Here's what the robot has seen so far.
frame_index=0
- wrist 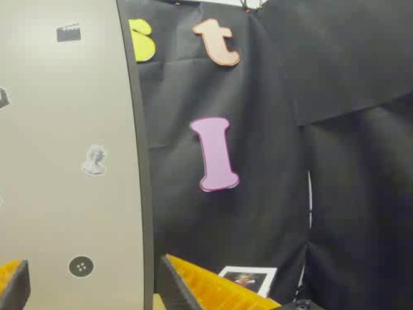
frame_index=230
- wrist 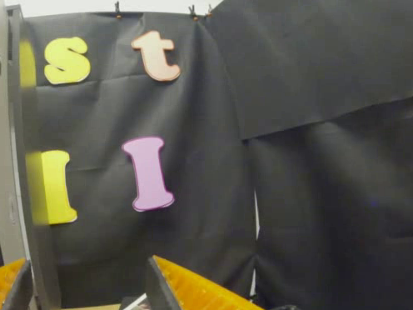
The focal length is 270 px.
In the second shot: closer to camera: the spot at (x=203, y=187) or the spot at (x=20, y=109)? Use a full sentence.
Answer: In the depth comparison of the spot at (x=203, y=187) and the spot at (x=20, y=109), the closer one is the spot at (x=20, y=109).
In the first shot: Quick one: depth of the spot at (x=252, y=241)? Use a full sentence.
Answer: The z-distance from the camera to the spot at (x=252, y=241) is 1061 millimeters.
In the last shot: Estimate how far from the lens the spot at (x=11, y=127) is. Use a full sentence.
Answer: The spot at (x=11, y=127) appears at a camera distance of 330 millimeters.
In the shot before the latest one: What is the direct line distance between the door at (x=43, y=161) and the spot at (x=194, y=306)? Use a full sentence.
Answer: The door at (x=43, y=161) and the spot at (x=194, y=306) are 347 millimeters apart.
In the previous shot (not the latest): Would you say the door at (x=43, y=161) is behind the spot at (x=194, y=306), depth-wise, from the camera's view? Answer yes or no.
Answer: Yes
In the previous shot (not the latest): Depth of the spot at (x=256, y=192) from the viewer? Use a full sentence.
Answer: The spot at (x=256, y=192) lies at roughly 1060 millimeters from the camera.
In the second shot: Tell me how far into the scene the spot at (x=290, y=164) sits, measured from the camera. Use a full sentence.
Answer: From where the picture was taken, the spot at (x=290, y=164) is about 868 millimeters away.
